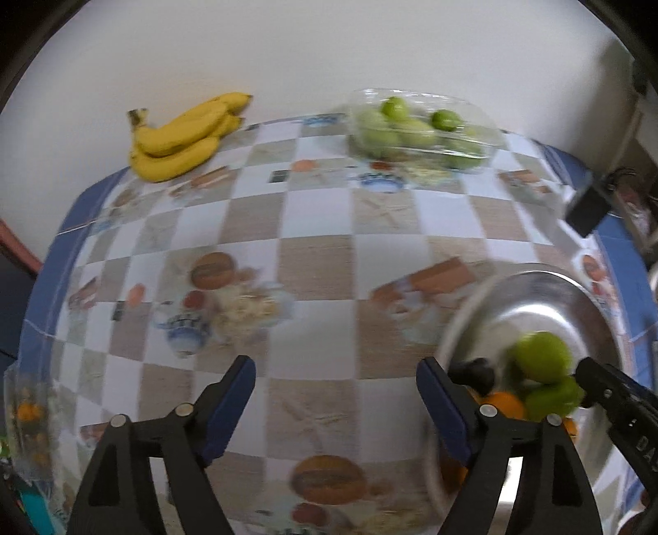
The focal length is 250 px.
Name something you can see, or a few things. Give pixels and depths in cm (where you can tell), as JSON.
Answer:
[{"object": "tablecloth", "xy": [317, 264], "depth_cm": 21.3}, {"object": "bananas", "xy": [181, 138], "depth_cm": 26.1}, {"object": "orange", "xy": [502, 405]}]

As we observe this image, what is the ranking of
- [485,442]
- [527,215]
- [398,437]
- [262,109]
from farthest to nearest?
[262,109] > [527,215] > [398,437] > [485,442]

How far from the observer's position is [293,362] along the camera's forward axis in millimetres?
180

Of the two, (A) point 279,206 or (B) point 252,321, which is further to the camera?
(A) point 279,206

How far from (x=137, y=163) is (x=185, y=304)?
11.17 inches

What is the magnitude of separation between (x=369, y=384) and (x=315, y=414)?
0.143 ft

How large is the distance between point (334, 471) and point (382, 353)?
3.68 inches

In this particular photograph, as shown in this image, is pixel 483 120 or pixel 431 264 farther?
pixel 483 120

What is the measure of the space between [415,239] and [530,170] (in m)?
0.268

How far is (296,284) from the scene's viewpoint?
0.206 metres

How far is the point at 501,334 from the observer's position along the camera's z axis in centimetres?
17.2

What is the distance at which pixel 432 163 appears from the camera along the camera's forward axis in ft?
0.864

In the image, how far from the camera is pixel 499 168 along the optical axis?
0.263 meters

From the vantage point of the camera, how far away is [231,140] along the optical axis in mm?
329

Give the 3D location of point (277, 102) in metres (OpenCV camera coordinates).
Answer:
(-0.090, -0.300, 0.316)

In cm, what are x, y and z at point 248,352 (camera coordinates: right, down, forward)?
(-6.6, 4.9, 18.5)

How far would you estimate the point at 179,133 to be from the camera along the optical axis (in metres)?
0.258

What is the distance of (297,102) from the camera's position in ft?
1.050
